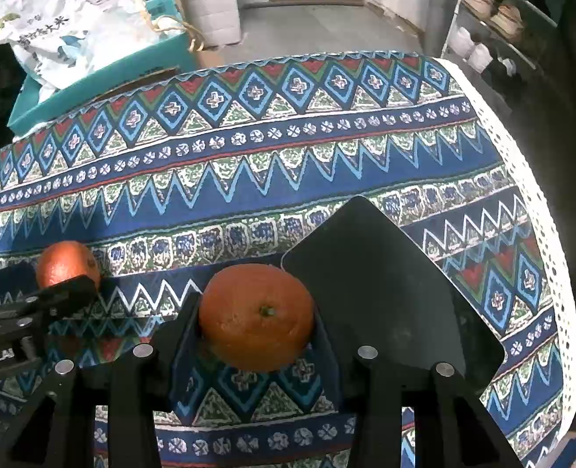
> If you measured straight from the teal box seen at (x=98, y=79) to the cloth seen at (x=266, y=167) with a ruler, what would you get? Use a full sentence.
The straight-line distance between the teal box seen at (x=98, y=79) and the cloth seen at (x=266, y=167) is 33.4 centimetres.
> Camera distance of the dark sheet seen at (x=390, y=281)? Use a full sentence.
The z-distance from the camera to the dark sheet seen at (x=390, y=281) is 15.3 centimetres.
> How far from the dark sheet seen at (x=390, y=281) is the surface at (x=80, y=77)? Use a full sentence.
A string stretched from the surface at (x=80, y=77) to the dark sheet seen at (x=390, y=281) would measure 53.4 centimetres.
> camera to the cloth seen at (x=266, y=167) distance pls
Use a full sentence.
The camera depth at the cloth seen at (x=266, y=167) is 19.2 centimetres.
